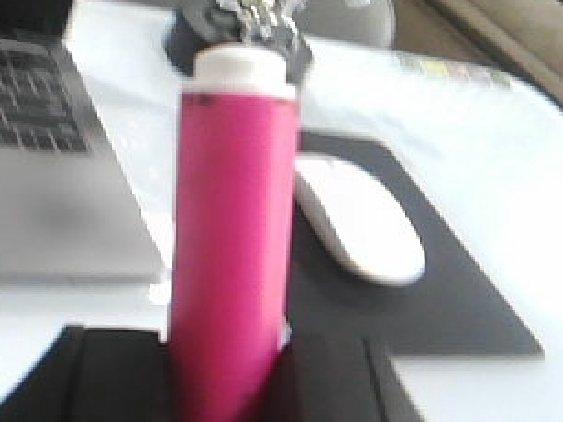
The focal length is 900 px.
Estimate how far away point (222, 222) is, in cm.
10.4
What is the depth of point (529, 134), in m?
0.781
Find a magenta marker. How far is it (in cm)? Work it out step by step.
Pixel: (241, 109)
Edges: (172, 359), (273, 365)
Span in the image = √((273 − 172)² + (365 − 359)²) = 101 px
Real span ≈ 1.2 cm
Distance from the camera = focal length × real span / span in the image = 900 × 1.2 / 101 = 10.7 cm
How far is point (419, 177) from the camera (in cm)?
63.1
